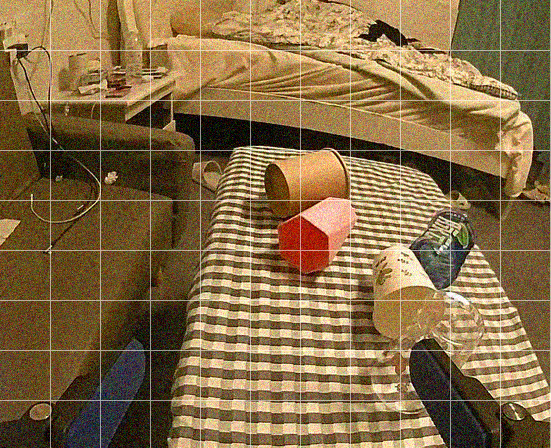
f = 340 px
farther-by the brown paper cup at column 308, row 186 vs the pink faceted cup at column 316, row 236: 2.8 inches
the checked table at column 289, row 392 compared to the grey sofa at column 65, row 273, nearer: The checked table
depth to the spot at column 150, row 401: 26.5 inches
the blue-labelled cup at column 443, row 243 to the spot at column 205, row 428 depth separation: 4.7 inches
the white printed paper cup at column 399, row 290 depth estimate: 11.1 inches
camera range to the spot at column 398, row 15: 91.7 inches
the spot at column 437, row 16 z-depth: 89.2 inches
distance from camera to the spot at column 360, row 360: 11.3 inches
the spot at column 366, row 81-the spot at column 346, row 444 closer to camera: The spot at column 346, row 444
